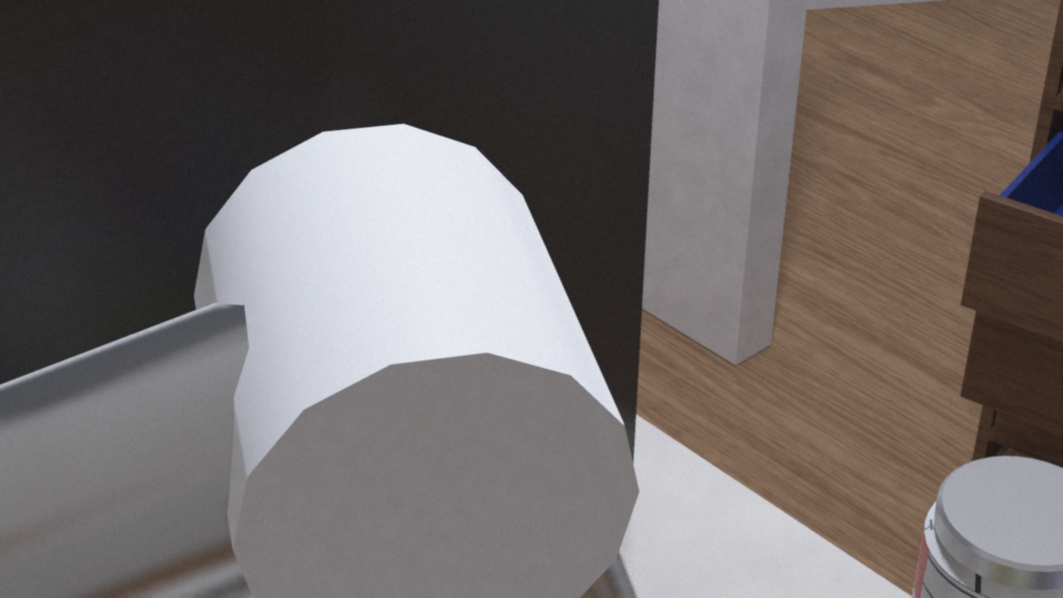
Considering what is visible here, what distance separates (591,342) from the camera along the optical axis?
0.981 metres

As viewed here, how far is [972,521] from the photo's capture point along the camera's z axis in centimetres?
83.5

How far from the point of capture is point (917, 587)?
87.2 cm

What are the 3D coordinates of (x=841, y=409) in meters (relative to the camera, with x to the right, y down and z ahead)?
(0.450, 0.160, 2.649)

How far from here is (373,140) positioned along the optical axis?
0.518 m

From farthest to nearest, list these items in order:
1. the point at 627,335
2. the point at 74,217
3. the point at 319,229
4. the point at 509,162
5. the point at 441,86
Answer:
the point at 627,335
the point at 509,162
the point at 441,86
the point at 74,217
the point at 319,229

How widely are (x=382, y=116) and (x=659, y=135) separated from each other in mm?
1910

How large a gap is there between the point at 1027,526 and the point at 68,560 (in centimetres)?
51.0

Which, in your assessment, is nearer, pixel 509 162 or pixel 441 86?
pixel 441 86

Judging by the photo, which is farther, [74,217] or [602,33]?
[602,33]

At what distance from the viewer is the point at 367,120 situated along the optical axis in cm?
76.3

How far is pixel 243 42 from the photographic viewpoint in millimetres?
687

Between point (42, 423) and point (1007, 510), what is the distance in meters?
0.514

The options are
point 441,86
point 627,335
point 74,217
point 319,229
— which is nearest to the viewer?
point 319,229

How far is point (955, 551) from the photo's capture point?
0.832 meters

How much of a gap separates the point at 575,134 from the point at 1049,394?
1.300 m

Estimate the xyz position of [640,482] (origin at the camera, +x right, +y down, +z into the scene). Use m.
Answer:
(0.064, 0.108, 1.073)

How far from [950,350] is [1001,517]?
6.485 ft

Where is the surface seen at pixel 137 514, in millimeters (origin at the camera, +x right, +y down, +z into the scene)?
(-99, 54, 460)

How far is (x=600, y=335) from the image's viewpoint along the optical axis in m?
0.986

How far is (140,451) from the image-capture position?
18.15 inches

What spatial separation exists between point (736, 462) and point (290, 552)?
6.976 feet
